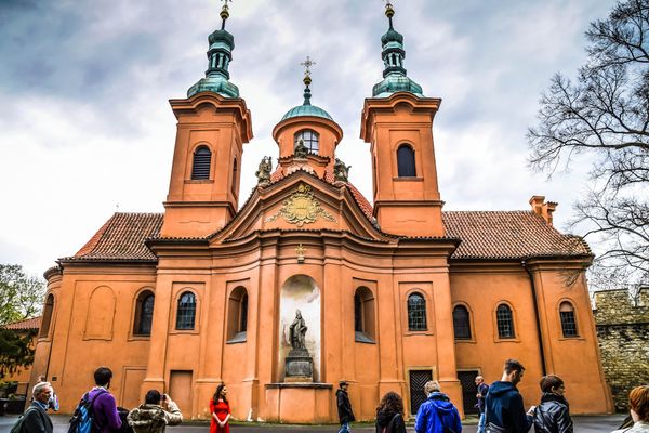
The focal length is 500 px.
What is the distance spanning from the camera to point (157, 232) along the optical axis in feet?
87.0

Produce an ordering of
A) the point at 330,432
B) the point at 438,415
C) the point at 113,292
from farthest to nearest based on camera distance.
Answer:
the point at 113,292
the point at 330,432
the point at 438,415

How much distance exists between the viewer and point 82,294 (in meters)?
23.4

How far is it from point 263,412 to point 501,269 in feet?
44.8

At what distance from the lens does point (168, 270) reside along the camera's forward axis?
2164 cm

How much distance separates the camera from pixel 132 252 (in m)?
24.5

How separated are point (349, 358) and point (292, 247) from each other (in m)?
4.78

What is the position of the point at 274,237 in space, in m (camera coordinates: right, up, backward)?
(-1.98, -0.83, -19.62)

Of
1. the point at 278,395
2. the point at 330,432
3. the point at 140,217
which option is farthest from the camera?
the point at 140,217

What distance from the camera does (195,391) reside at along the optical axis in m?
19.6

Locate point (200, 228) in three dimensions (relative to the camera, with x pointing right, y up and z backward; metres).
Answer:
(-5.64, -0.57, -22.75)

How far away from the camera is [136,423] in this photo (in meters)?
5.61

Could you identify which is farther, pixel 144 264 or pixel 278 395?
pixel 144 264

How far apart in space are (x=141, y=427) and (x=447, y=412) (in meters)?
3.56

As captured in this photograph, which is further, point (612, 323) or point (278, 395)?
point (612, 323)

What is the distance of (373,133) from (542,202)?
38.7ft

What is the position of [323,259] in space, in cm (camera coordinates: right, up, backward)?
(-2, -169, -1972)

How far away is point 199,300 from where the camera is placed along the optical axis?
21.2 meters

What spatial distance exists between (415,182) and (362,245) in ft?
16.4

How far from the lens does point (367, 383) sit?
19.2 meters

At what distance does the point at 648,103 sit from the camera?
14.0 m

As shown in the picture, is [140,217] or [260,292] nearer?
[260,292]

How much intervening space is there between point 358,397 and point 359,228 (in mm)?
6850
